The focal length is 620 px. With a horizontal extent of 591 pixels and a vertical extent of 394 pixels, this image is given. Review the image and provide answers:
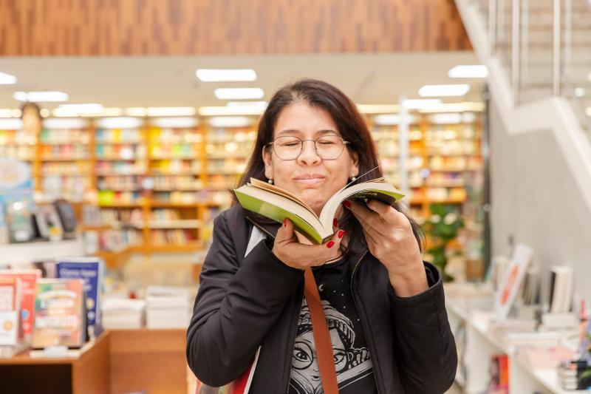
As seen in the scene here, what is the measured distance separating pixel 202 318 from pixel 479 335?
10.3 ft

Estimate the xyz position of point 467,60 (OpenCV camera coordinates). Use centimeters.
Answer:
(195, -155, 703)

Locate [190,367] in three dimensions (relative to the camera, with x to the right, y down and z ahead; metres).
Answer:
(-0.22, 0.36, 1.29)

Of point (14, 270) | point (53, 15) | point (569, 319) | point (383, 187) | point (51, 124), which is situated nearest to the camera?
point (383, 187)

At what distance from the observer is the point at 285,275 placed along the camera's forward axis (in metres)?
1.20

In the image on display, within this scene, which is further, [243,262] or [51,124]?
[51,124]

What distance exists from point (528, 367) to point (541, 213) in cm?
143

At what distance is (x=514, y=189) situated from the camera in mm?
4566

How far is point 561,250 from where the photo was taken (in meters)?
3.58

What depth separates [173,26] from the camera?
21.6 ft

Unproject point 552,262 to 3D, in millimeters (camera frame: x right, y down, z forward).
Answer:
(1538, 393, 3693)

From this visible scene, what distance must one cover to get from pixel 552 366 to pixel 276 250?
198 centimetres

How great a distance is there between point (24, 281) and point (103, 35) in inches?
185

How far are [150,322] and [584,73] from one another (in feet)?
9.01

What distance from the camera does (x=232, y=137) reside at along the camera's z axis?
12.6 metres

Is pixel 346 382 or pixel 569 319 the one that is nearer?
pixel 346 382

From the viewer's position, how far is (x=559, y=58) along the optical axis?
3754 millimetres

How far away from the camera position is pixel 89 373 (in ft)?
7.99

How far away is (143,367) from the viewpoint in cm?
272

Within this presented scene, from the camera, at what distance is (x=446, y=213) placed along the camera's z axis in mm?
5992

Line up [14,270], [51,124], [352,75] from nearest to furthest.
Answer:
[14,270] < [352,75] < [51,124]

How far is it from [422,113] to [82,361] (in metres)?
10.8

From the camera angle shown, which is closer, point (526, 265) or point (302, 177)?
point (302, 177)
